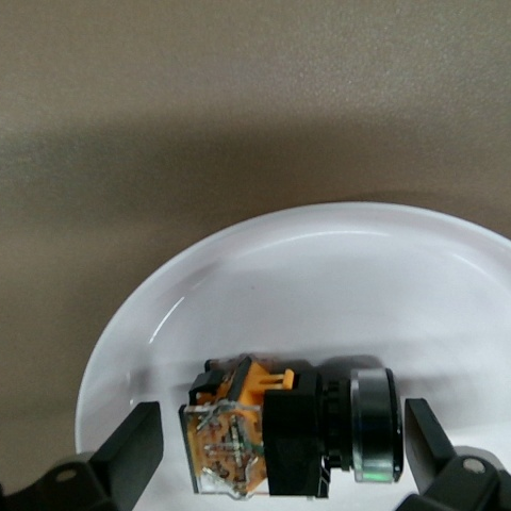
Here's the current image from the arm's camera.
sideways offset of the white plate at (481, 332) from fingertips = Right: 7.0 cm
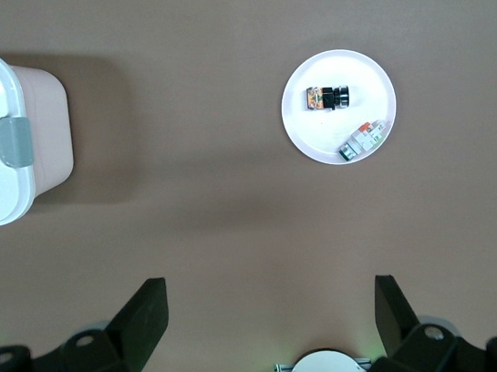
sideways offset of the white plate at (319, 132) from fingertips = Right: 5.8 cm
